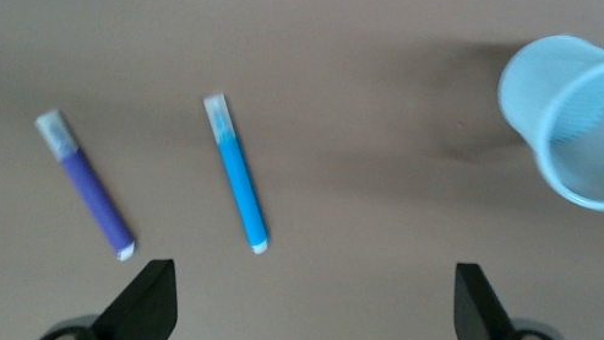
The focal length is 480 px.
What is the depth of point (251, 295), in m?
0.41
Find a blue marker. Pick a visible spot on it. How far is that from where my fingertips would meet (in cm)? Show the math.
Where the fingertips would meet: at (320, 274), depth ≈ 16.4 cm
Blue marker: at (50, 124), depth ≈ 36.5 cm
Forward = object depth - fingertip depth = 36.5 - 16.4 = 20.1 cm
Right of the fingertips ≈ -22.3 cm
Down from the fingertips ≈ -4.2 cm
Straight-line distance = sqrt(forward^2 + right^2 + down^2) = sqrt(20.1^2 + (-22.3)^2 + (-4.2)^2) = 30.3 cm
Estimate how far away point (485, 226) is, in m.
0.38
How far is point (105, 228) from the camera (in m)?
0.38
